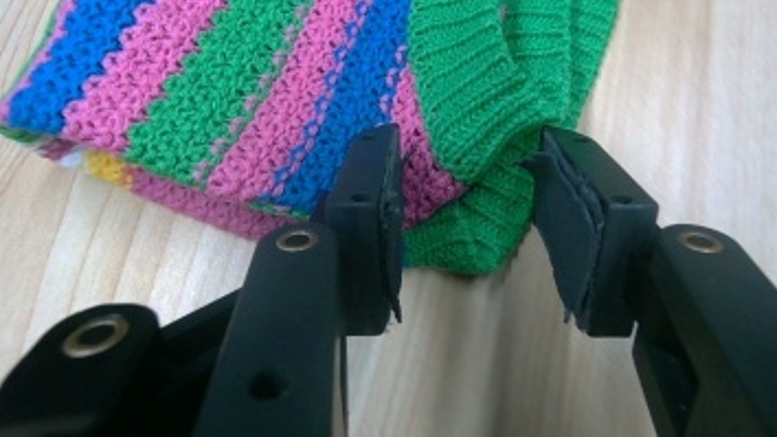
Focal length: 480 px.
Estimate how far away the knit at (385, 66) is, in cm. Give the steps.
Real size ≈ 13.3 cm
Endpoints: (54, 16), (586, 97)
Size in pixels = √((586 − 54)² + (97 − 16)²) = 538 px
Depth = focal length × real size ÷ size in pixels = 480 × 13.3 ÷ 538 = 11.9 cm
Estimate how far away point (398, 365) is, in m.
0.103
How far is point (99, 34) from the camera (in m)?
0.117
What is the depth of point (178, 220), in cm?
10.9
